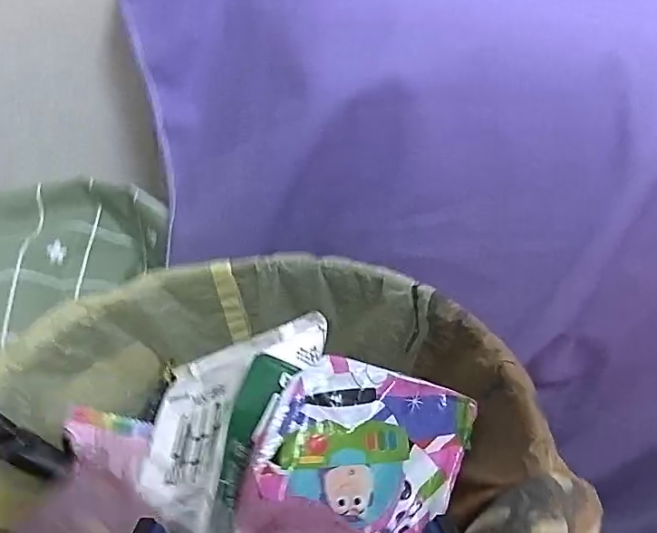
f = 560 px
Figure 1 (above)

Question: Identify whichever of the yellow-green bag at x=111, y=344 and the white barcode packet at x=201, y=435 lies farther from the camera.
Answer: the yellow-green bag

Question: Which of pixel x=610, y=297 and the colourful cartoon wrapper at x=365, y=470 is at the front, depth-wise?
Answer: the colourful cartoon wrapper at x=365, y=470

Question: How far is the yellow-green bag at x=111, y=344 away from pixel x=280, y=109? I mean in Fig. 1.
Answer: roughly 5.7 inches

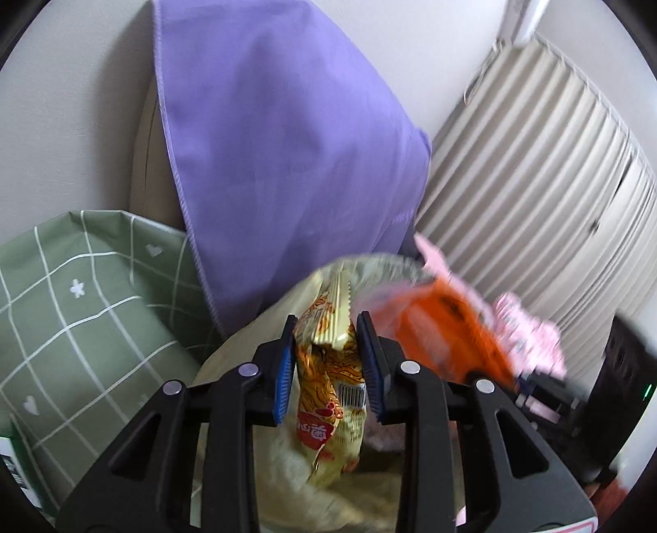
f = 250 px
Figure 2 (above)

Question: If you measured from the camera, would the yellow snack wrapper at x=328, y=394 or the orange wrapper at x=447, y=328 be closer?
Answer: the yellow snack wrapper

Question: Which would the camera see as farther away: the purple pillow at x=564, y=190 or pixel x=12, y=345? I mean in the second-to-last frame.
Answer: the purple pillow at x=564, y=190

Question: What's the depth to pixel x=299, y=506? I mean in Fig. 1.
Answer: roughly 5.9 inches

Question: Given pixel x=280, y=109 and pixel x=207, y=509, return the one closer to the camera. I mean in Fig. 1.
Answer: pixel x=207, y=509

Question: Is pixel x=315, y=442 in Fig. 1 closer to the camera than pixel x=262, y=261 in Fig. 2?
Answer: yes

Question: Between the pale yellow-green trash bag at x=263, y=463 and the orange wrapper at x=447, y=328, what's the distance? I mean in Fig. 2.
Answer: roughly 5.4 inches

